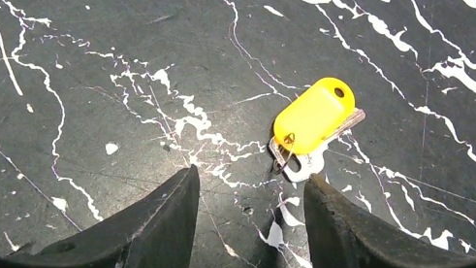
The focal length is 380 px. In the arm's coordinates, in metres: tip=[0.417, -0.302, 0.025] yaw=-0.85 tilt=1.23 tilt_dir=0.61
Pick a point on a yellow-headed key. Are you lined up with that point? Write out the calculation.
Yellow-headed key: pixel (313, 117)
Where the gripper would land if lowered straight down: (242, 187)
Gap right in the picture ≈ 0.030 m
Gap up in the picture ≈ 0.032 m
Picture right, in the arm's axes = (cos(yaw), sin(yaw)) = (cos(-0.85), sin(-0.85)) = (0.660, -0.751)
Picture up, in the arm's axes = (-sin(yaw), cos(yaw)) = (0.751, 0.660)
Move = gap right * picture right + gap up * picture up = 0.030 * (0.660, -0.751) + 0.032 * (0.751, 0.660) = (0.044, -0.001) m
New position = tip + move = (0.417, -0.302) + (0.044, -0.001) = (0.461, -0.303) m
Distance to move = sqrt(0.044^2 + (-0.001)^2) = 0.044 m
Lined up (within 0.02 m)? 0.044 >= 0.02, so no
